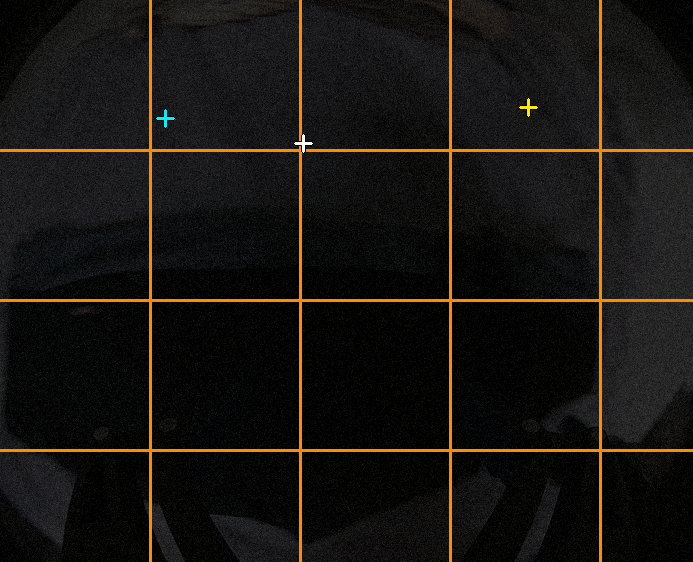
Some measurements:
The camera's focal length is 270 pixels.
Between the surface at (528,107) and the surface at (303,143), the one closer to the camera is the surface at (303,143).
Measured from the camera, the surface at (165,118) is 16 centimeters away.
